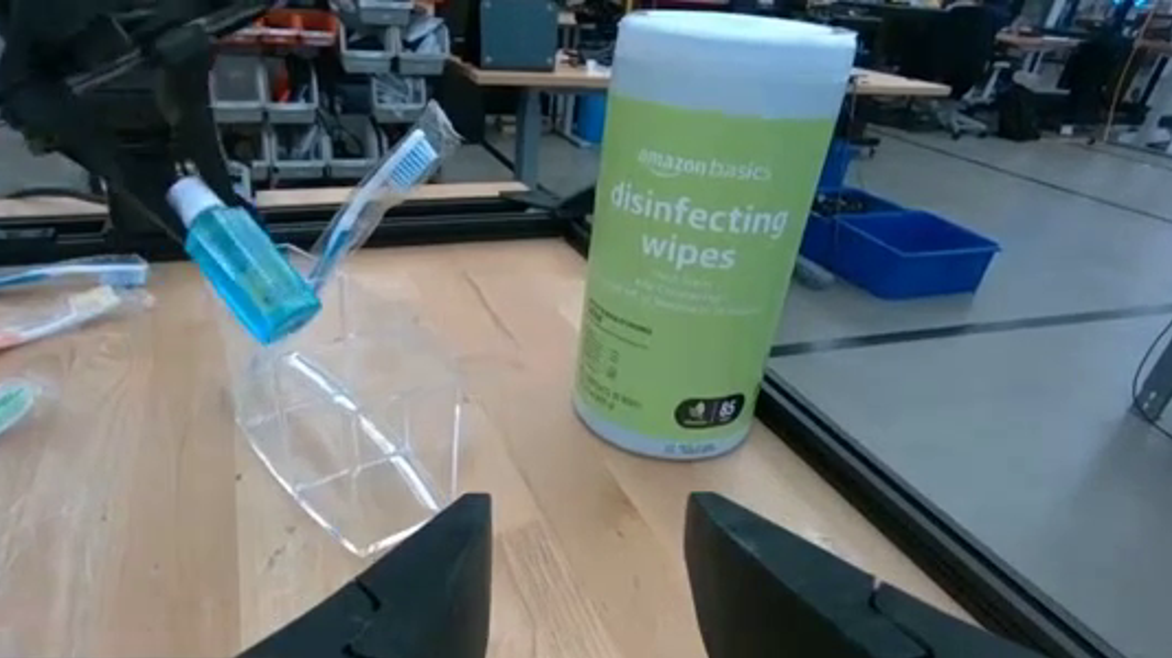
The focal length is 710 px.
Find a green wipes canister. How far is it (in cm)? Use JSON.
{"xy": [727, 86], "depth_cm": 28.7}
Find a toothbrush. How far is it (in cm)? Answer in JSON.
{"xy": [1, 409], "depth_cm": 36.7}
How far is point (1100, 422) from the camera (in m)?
2.116
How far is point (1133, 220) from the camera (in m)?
3.905
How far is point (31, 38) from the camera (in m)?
0.291
